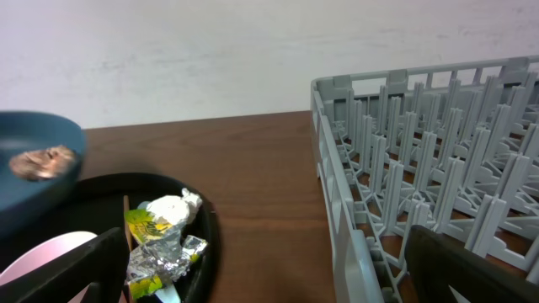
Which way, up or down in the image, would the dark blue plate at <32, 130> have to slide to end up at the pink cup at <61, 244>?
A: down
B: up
A
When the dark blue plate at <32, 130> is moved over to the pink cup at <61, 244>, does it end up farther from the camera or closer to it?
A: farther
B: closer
B
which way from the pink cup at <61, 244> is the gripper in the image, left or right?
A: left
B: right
B
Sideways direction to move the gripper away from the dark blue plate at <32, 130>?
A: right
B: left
A
